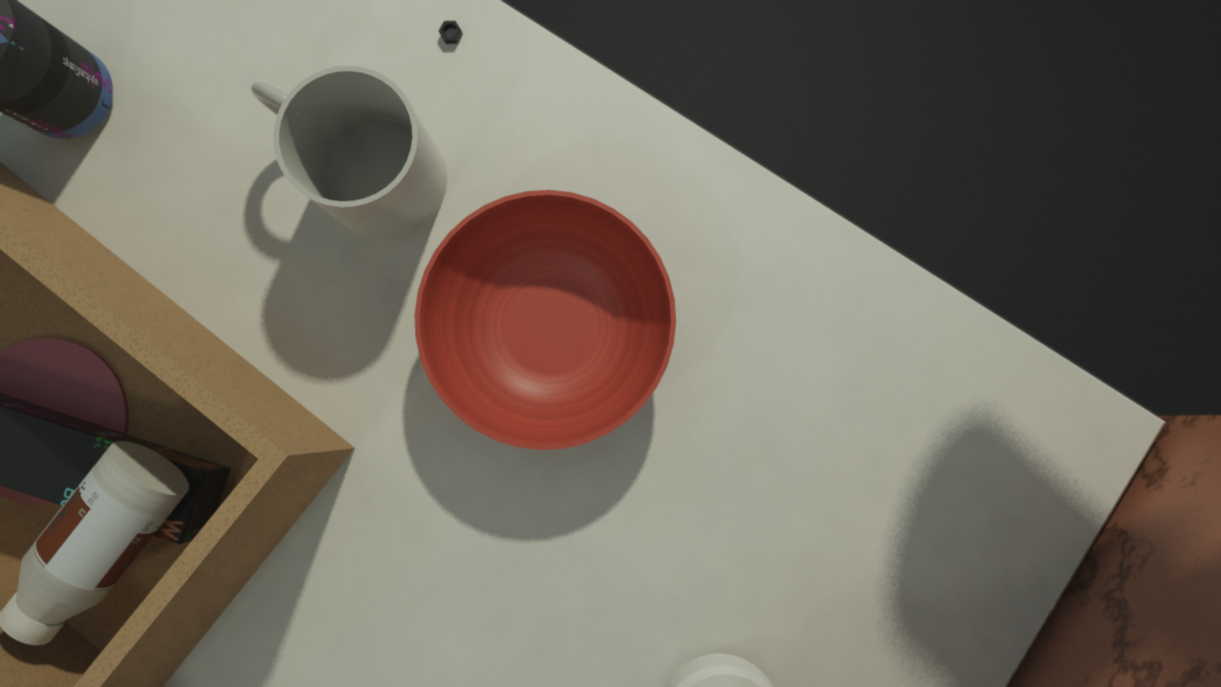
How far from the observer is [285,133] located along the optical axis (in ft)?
1.666

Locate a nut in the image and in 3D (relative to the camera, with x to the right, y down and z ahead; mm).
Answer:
(447, 26), at (-104, -204, 592)

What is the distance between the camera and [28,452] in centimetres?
53.0

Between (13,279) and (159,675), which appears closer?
(159,675)

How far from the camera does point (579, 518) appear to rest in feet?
1.870

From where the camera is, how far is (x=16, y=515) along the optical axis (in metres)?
0.568

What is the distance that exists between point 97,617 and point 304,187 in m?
0.297

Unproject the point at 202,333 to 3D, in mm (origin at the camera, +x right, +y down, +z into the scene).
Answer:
(-247, -6, 559)

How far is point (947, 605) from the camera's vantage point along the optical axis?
56.5cm

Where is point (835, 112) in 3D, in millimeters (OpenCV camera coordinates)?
(373, -385, 1531)

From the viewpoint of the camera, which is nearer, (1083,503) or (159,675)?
(159,675)

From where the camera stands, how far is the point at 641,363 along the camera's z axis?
552mm

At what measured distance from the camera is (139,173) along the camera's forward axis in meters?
0.588

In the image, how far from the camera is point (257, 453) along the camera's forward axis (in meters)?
0.454

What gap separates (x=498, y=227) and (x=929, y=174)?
115.5 cm

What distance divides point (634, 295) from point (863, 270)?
14.8 centimetres

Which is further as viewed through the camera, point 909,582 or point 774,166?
point 774,166

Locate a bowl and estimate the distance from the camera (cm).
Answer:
(545, 319), 57.6 cm
